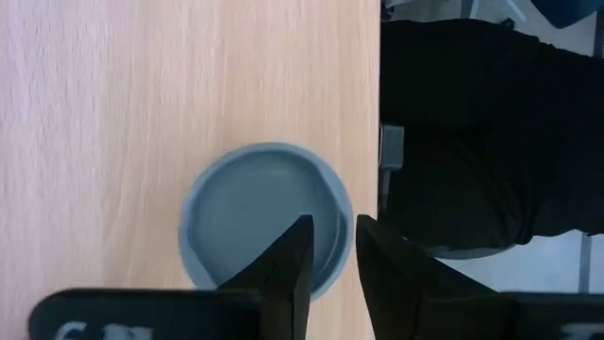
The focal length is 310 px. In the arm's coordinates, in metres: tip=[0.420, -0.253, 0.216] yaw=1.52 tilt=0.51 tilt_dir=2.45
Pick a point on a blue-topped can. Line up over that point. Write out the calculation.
Blue-topped can: pixel (255, 209)
Going straight down, the gripper lands at: (317, 222)
Error right in the picture ≈ -0.023 m
Error up in the picture ≈ 0.005 m
Picture right, in the arm's axes = (cos(yaw), sin(yaw)) = (cos(1.52), sin(1.52)) = (0.051, 0.999)
Picture up, in the arm's axes = (-sin(yaw), cos(yaw)) = (-0.999, 0.051)
Move = error right × picture right + error up × picture up = -0.023 × (0.051, 0.999) + 0.005 × (-0.999, 0.051) = (-0.006, -0.023) m
New position = tip + move = (0.420, -0.253) + (-0.006, -0.023) = (0.414, -0.276) m
Length of the move = √((-0.006)² + (-0.023)²) = 0.024 m
Lined up to begin with (within 0.02 m)? 0.024 ≥ 0.02, so no
